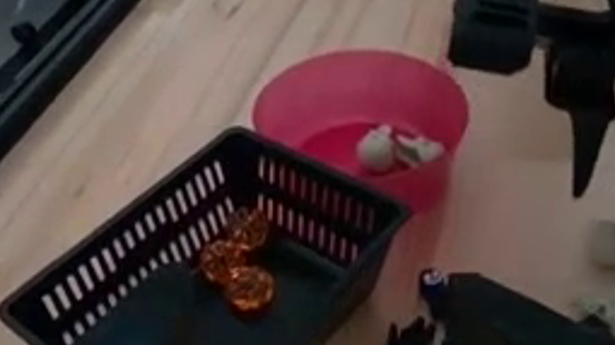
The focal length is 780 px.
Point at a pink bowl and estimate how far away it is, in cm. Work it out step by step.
Pixel: (348, 90)
Edge pixels: (287, 69), (455, 153)
Apparent span = sqrt((455 - 287)^2 + (153 - 69)^2) = 188 px
Actual span: about 10.8 cm
Distance = focal length * actual span / apparent span = 780 * 10.8 / 188 = 44.8 cm
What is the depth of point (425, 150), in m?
0.431
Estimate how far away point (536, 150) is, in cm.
45.4
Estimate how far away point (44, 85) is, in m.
0.519
